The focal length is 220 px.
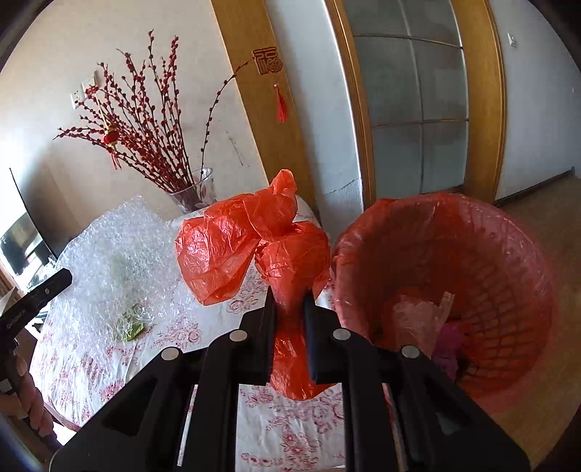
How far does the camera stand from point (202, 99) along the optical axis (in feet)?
1.987

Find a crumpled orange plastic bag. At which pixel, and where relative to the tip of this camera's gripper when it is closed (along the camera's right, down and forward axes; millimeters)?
(251, 246), offset (-23, -30, -5)

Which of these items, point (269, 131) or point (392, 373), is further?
point (269, 131)

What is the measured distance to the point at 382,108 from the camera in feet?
3.155

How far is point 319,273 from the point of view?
4.54 inches

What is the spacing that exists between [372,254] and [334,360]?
0.200 m

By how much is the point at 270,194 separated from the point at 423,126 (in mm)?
1333

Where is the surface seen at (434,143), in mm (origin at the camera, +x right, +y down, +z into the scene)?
(895, -568, 1087)

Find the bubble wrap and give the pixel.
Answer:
[120,254]

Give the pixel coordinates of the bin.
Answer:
(508, 290)

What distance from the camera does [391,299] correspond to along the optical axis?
312 millimetres

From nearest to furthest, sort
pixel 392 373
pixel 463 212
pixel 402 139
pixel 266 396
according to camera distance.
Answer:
1. pixel 392 373
2. pixel 266 396
3. pixel 463 212
4. pixel 402 139

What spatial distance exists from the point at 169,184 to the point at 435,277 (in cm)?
59.8

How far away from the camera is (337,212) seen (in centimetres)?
94.8

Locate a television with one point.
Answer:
(25,239)

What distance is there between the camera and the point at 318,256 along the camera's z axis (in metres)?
0.116

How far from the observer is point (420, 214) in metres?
0.272

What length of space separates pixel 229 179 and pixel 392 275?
0.681m

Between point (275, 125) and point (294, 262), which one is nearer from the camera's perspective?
point (294, 262)

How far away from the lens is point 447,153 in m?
1.121

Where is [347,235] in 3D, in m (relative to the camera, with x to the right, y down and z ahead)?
(0.066, -0.001, 0.252)
